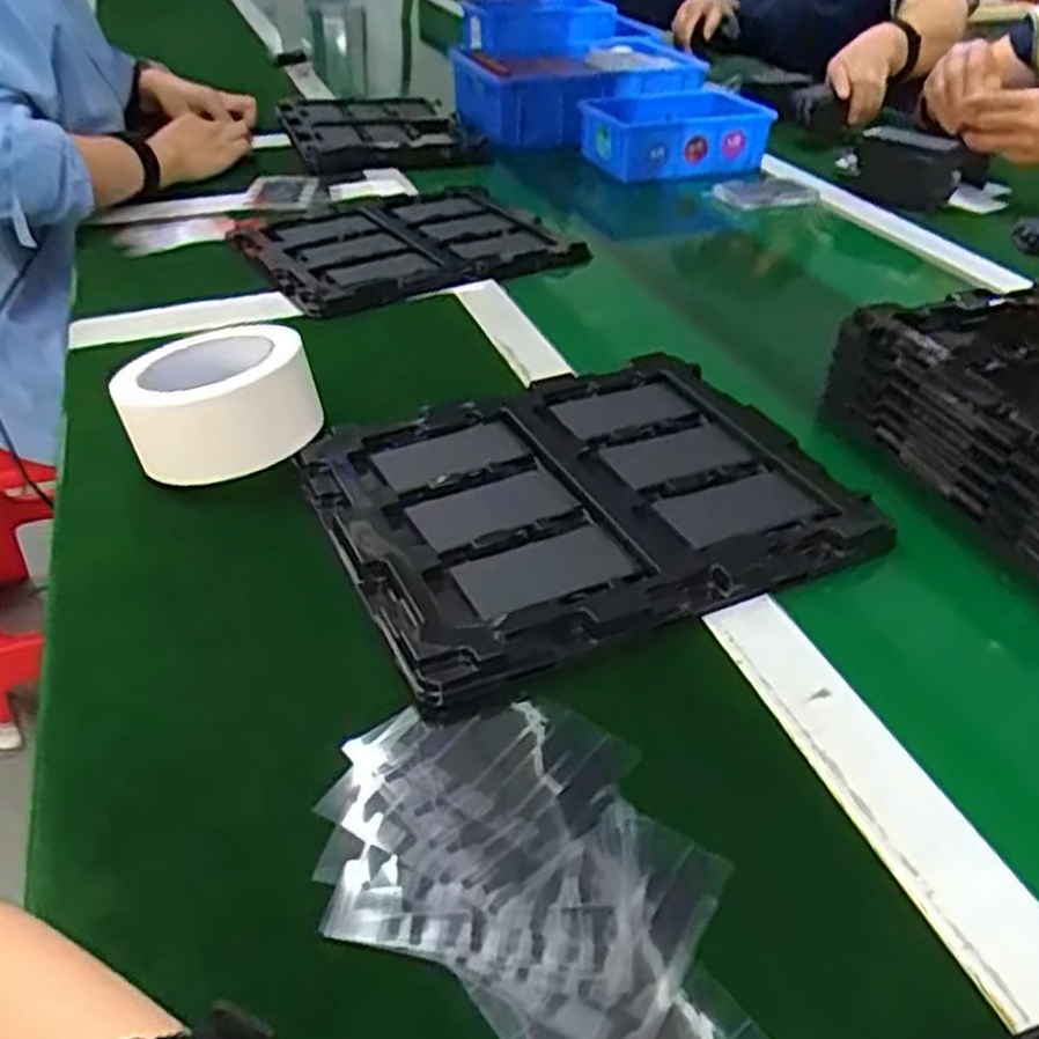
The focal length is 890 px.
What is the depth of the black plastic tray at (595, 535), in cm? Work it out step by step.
Edge pixels: (401, 675), (872, 500)
Actual size ≈ 28.7 cm
Size in pixels = √((872 - 401)² + (675 - 500)²) = 502 px
Depth = focal length · actual size / size in pixels = 890 · 28.7 / 502 = 50.9 cm
